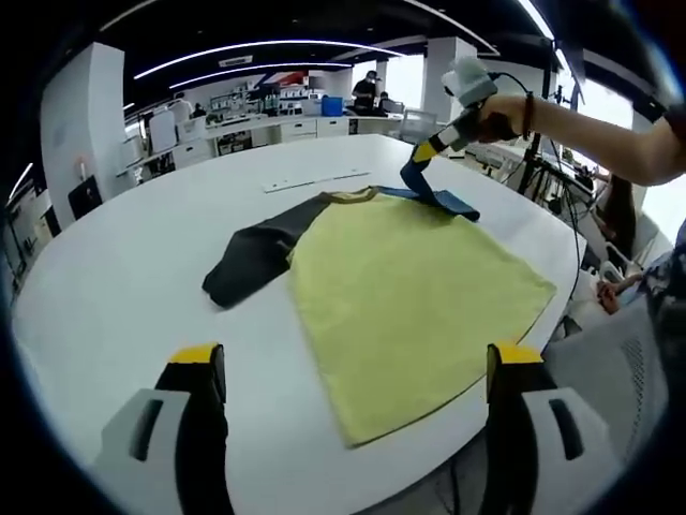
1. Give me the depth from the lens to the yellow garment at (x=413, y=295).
Its depth is about 26.5 cm.
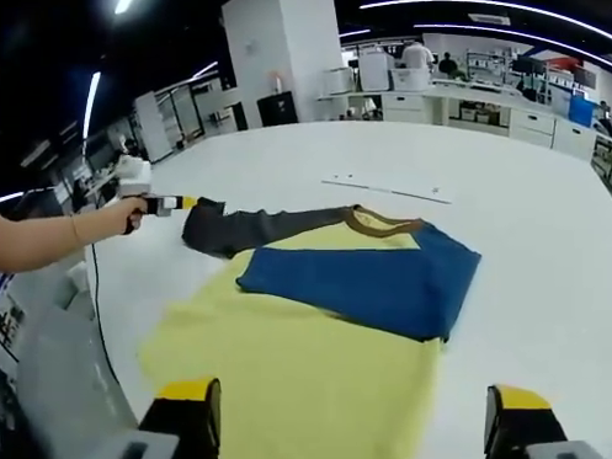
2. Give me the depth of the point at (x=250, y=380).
Its depth is about 23.8 cm.
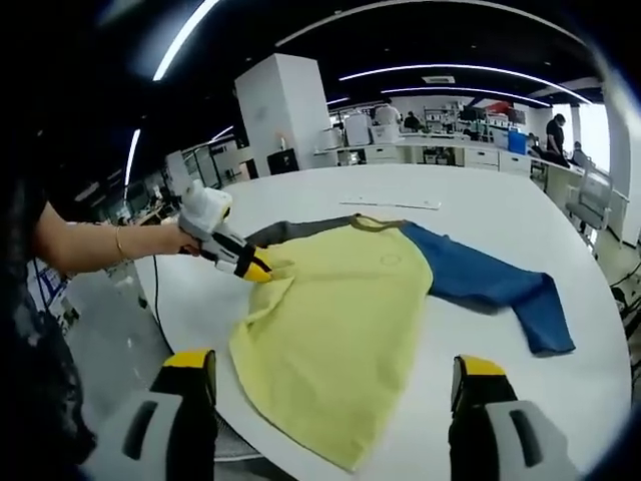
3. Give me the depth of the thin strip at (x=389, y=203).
Its depth is about 55.5 cm.
